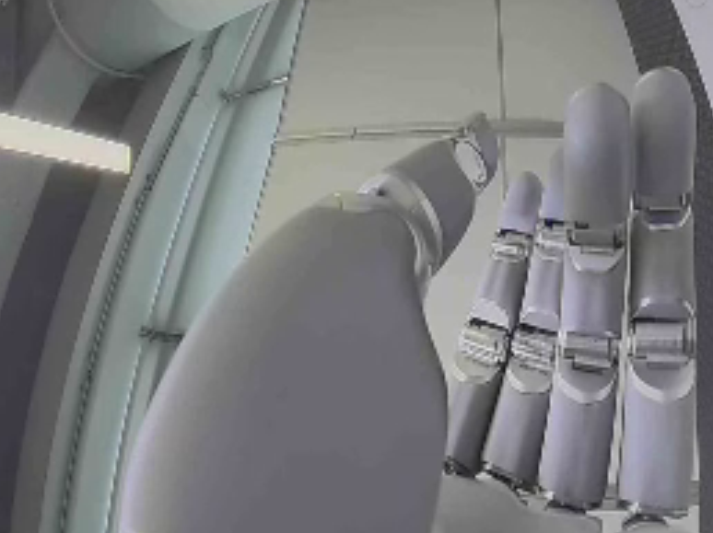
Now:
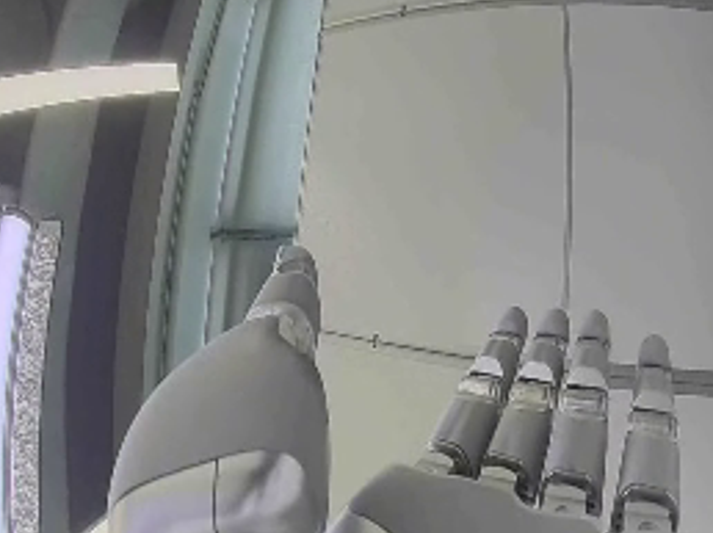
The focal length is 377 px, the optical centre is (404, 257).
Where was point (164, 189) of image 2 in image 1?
[100, 271]
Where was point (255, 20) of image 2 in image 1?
[214, 129]
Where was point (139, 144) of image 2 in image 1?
[82, 220]
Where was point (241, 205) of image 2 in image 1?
[176, 309]
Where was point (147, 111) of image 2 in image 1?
[96, 189]
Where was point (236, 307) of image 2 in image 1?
hidden
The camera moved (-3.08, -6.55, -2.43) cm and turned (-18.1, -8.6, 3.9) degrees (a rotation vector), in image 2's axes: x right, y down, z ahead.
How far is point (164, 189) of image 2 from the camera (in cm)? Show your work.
In image 1: (100, 271)
Lens distortion: too large to triangulate
Estimated depth ≈ 146.4 cm
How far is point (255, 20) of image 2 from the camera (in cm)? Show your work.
In image 1: (214, 129)
Lens distortion: too large to triangulate
Estimated depth ≈ 186.2 cm
